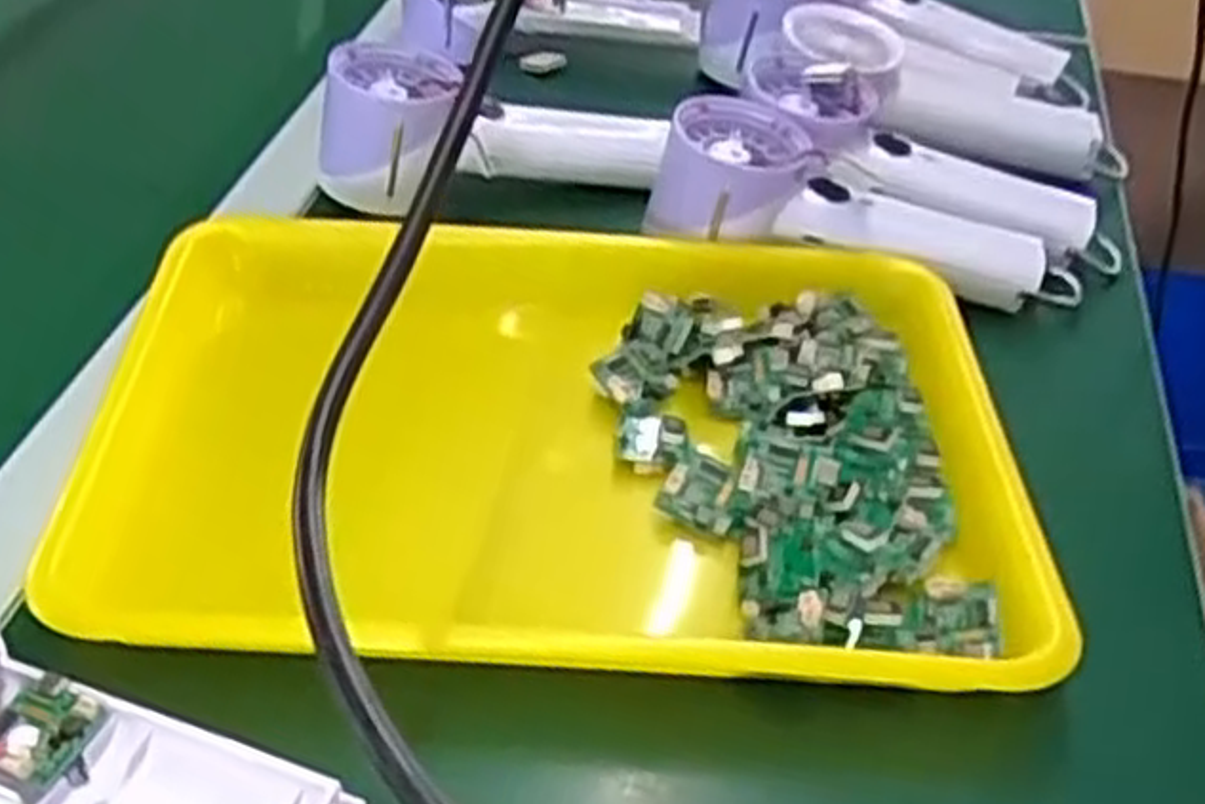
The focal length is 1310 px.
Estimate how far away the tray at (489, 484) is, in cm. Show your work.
Edge pixels: (31, 563), (1078, 616)
Real span ~ 40.5 cm
Apparent span = sqrt((1078 - 31)**2 + (616 - 563)**2) = 1048 px
Distance = focal length * real span / apparent span = 1310 * 40.5 / 1048 = 50.6 cm
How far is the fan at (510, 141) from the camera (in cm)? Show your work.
Edge pixels: (321, 116), (652, 183)
Real span ~ 16.2 cm
Apparent span = sqrt((652 - 321)**2 + (183 - 116)**2) = 338 px
Distance = focal length * real span / apparent span = 1310 * 16.2 / 338 = 62.8 cm
